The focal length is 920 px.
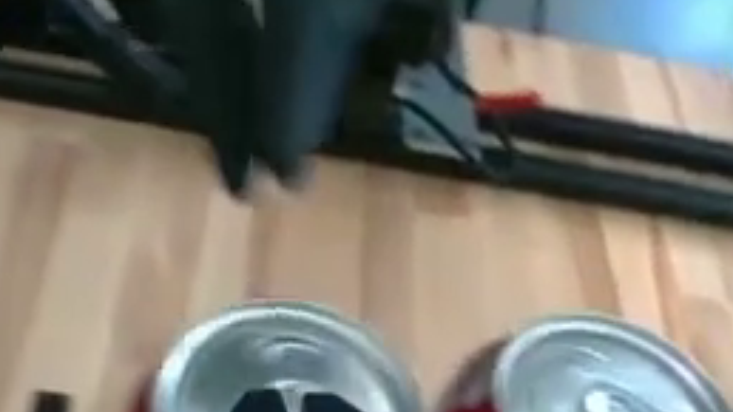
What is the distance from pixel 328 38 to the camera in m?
0.168

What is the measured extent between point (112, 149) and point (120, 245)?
0.083 metres

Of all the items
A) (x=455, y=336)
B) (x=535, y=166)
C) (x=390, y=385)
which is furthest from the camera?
(x=535, y=166)

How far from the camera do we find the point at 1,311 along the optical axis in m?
0.478

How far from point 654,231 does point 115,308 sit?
14.76 inches

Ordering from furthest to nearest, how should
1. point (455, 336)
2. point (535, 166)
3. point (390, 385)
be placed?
point (535, 166) → point (455, 336) → point (390, 385)

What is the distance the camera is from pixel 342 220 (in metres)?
0.594

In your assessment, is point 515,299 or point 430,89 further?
point 430,89

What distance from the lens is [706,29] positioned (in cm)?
259.4

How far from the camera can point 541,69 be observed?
0.762 metres

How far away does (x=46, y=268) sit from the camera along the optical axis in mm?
506

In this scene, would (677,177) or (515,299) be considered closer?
(515,299)

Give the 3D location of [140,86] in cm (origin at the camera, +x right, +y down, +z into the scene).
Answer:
(-14.8, -7.8, 59.3)

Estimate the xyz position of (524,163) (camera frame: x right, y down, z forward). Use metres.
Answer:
(0.104, -0.028, 0.657)

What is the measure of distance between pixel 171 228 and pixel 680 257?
34.2 centimetres

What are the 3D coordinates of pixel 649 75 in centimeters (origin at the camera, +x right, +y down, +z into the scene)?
(22.4, -10.4, 79.9)

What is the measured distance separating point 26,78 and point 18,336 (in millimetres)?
200

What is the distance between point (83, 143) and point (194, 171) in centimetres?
7.4

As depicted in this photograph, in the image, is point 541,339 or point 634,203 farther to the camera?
point 634,203

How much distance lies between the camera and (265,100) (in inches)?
6.19

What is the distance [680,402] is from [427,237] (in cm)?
39.9

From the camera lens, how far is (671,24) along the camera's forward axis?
101.43 inches

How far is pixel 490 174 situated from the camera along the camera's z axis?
0.646 m
